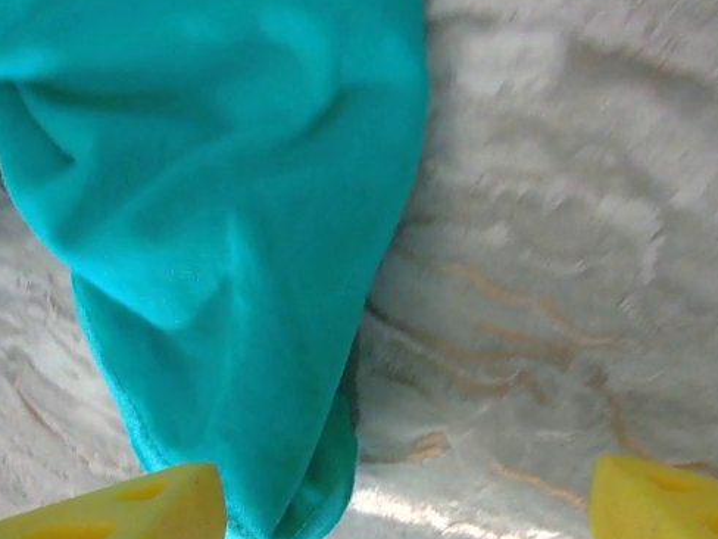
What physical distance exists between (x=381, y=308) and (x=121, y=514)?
76mm

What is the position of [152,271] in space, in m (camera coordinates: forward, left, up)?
(0.117, 0.041, 0.000)

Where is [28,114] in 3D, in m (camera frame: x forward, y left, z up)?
(0.155, 0.086, 0.040)

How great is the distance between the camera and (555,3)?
119 mm

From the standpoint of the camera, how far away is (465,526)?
0.129 metres

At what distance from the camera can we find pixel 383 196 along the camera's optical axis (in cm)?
12.1

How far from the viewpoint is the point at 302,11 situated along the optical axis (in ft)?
0.423

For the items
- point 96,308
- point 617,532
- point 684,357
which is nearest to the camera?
point 617,532

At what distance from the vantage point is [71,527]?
0.074m

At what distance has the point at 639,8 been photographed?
11.1cm

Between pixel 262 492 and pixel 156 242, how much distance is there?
0.052m

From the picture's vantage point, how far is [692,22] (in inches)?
4.18

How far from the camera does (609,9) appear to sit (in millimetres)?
113

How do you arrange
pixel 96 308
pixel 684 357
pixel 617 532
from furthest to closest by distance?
1. pixel 96 308
2. pixel 684 357
3. pixel 617 532

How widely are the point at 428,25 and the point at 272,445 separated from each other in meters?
0.098

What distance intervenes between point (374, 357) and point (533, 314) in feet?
0.132

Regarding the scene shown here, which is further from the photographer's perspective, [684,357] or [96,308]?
[96,308]

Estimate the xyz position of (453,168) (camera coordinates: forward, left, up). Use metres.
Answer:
(0.130, -0.022, 0.023)

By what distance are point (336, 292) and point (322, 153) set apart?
0.028 meters

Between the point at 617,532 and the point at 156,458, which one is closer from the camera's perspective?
the point at 617,532

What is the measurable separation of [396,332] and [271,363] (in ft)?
0.123

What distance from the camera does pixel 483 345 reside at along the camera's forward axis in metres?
0.127
